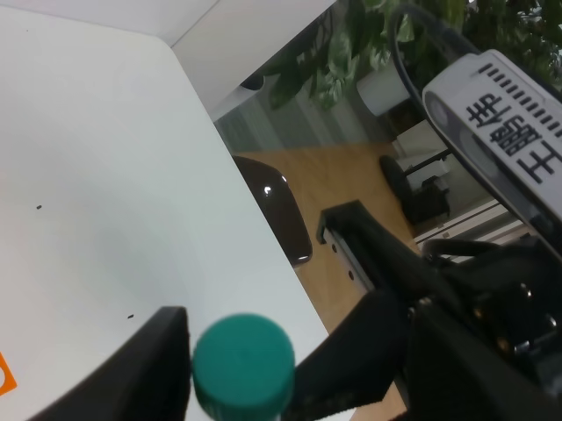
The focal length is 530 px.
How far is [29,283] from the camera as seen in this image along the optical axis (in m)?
0.392

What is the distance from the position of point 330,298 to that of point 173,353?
2.203 metres

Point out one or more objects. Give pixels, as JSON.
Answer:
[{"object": "teal screw cap", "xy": [243, 363]}]

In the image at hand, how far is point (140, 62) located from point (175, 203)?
0.186 metres

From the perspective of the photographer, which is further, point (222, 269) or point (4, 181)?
point (222, 269)

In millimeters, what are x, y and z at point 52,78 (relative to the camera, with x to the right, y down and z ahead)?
(-221, -128, 508)

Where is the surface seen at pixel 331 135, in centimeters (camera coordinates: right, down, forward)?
(27.9, -47.9, 325.0)

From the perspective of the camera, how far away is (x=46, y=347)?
37.7 centimetres

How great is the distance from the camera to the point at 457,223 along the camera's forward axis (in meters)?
3.901

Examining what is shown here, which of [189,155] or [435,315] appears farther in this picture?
[189,155]

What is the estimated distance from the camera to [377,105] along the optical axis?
4330mm

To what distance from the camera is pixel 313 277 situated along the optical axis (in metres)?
2.241

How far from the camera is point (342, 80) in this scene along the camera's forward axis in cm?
164.8

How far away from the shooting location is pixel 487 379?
8.8cm

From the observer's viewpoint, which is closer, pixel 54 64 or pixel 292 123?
pixel 54 64

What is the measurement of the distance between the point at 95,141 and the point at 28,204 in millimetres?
109

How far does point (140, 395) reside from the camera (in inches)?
3.47

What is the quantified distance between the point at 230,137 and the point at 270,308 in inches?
71.92
